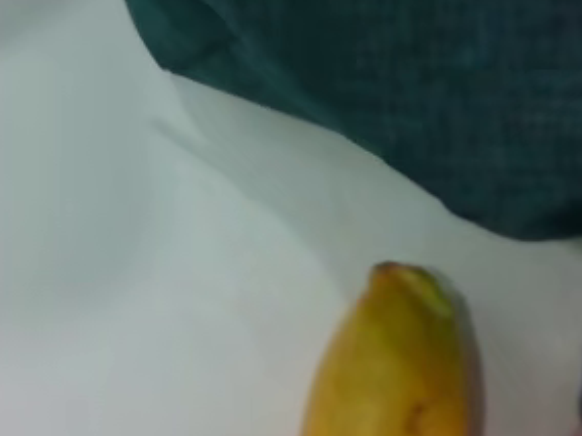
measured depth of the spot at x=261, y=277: 29 centimeters
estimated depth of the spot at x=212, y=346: 28 centimeters
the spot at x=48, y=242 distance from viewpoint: 29 centimeters
